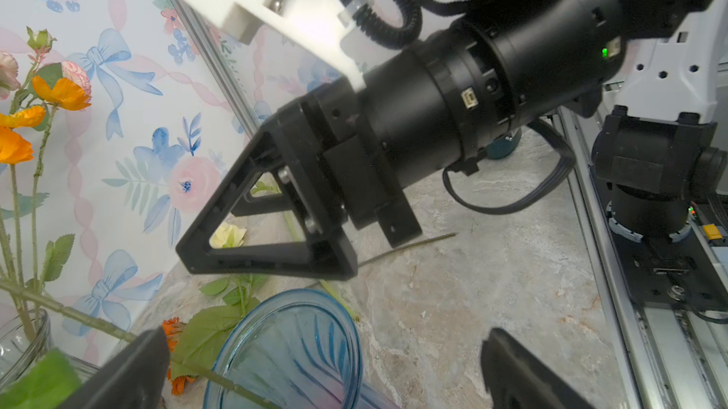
Operator: left or right to line up w/ the blue vase at <290, 355>? Format: JSON
Robot: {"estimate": "left"}
Operator: From the fingertips, how far forward (along the gripper axis) is the blue vase at <290, 355>? Report lengths in m. Format: JSON
Robot: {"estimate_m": 0.084}
